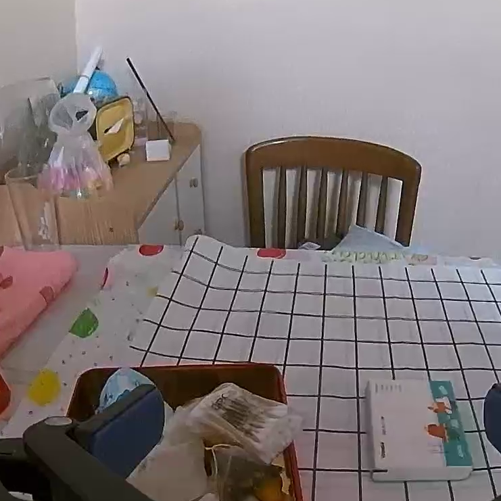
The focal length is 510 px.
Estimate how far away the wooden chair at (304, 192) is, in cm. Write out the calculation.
Actual span ≈ 45.2 cm
Edge pixels: (243, 191), (417, 194)
Apparent span = sqrt((417 - 243)^2 + (194 - 191)^2) = 174 px
Depth = focal length * actual span / apparent span = 510 * 45.2 / 174 = 132.5 cm
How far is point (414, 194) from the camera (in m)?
1.231
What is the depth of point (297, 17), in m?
1.179
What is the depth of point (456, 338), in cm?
58.5
